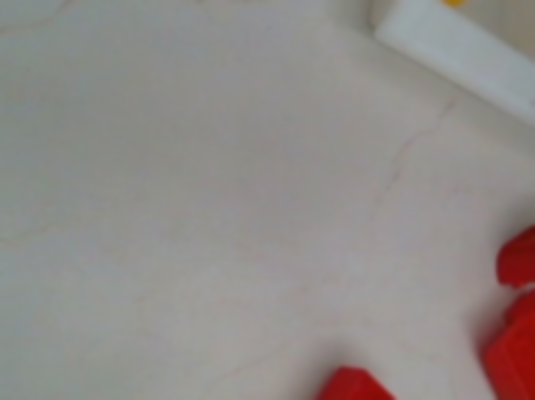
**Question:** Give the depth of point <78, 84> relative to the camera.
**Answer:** 20.9 centimetres

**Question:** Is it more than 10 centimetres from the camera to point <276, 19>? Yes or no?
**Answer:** yes

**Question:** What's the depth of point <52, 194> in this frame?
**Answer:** 19.8 centimetres

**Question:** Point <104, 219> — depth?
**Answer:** 20.3 centimetres

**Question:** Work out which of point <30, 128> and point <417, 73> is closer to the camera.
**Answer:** point <30, 128>

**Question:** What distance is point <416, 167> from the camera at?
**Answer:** 28.0 centimetres

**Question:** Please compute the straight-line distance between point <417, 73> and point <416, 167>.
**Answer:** 5.6 centimetres

